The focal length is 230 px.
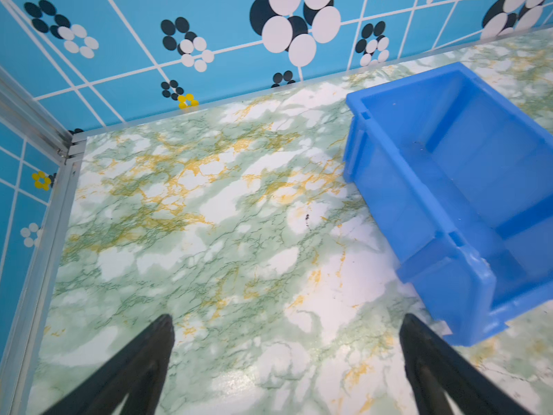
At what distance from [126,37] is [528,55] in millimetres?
737

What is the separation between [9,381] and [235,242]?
261 millimetres

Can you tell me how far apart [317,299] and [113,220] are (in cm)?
28.4

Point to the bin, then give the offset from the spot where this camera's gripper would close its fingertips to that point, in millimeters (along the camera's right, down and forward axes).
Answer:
(470, 187), offset (249, -70, 195)

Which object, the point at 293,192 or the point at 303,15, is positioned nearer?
the point at 293,192

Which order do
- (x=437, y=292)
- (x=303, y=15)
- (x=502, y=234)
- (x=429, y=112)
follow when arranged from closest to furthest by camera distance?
(x=437, y=292)
(x=502, y=234)
(x=429, y=112)
(x=303, y=15)

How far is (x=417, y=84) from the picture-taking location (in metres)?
0.258

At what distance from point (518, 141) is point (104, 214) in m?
0.499

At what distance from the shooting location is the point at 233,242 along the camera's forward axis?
0.299 metres

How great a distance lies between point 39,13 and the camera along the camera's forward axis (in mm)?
286

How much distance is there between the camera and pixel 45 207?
0.378 meters

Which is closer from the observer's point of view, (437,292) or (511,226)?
(437,292)

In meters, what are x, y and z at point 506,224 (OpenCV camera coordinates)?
(0.268, 0.019, 0.264)

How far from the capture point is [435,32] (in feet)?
1.519

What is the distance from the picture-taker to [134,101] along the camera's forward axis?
0.406 meters

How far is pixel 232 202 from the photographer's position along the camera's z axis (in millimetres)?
324

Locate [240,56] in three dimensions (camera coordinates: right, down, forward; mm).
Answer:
(-64, -250, 399)

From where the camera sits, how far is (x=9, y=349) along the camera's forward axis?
0.916ft
